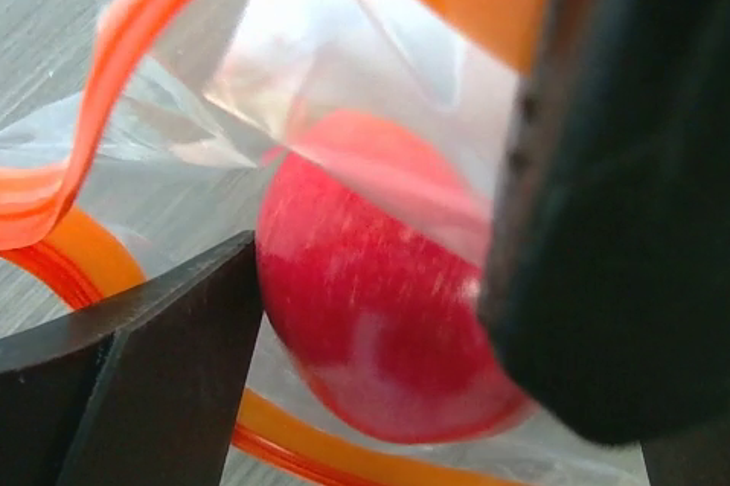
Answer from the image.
Is the red apple less than 2 cm away from the gripper tips or not? (yes/no)

No

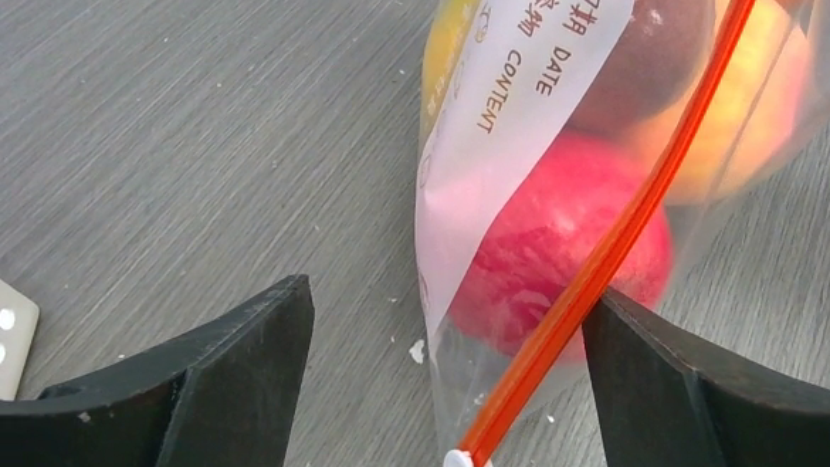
Is the bag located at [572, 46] less than 3 cm away from the gripper tips or not? (yes/no)

No

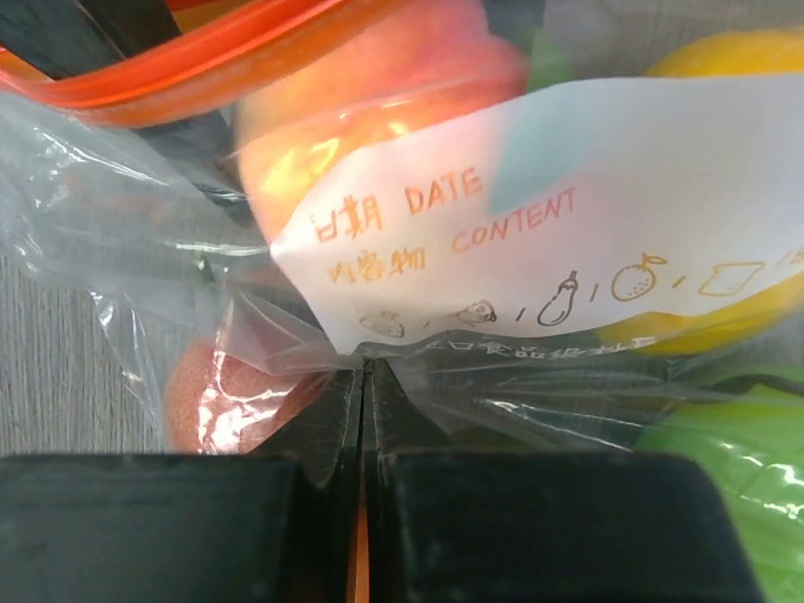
Is the yellow fruit located at [772, 303] less than 6.9 cm away from the gripper tips or not? (yes/no)

No

